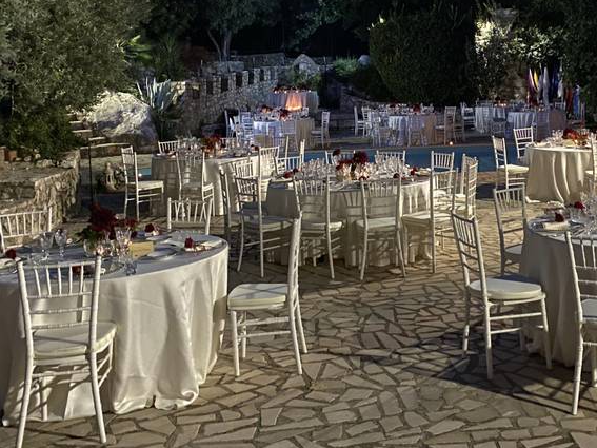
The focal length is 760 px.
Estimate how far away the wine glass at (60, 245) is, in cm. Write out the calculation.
Endpoints: (60, 228), (60, 258)
Physical size ≈ 20.0 cm
Apparent size = 258 - 228 = 30 px
Distance from the camera = focal length · physical size / apparent size = 760 · 20.0 / 30 = 506.7 cm
